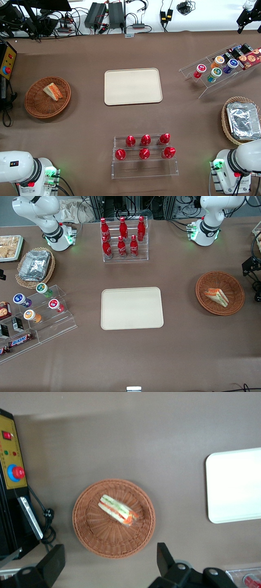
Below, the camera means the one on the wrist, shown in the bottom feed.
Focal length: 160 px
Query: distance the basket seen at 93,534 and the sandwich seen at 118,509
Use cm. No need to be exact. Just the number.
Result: 19
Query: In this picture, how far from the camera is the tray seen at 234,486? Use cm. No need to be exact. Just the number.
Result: 60
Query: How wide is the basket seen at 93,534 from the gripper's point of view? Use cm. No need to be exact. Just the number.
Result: 29
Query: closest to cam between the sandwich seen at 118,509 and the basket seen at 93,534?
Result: sandwich
